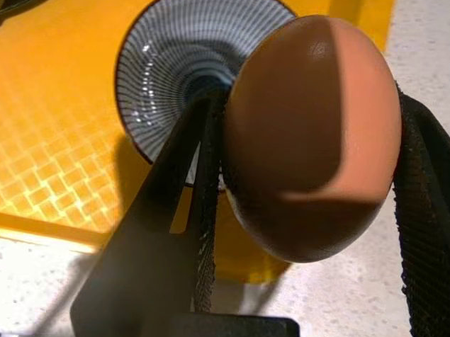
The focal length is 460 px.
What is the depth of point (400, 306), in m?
0.307
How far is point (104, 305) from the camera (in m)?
0.070
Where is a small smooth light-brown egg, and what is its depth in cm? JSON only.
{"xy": [312, 136], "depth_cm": 9.9}
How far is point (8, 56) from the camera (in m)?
0.249
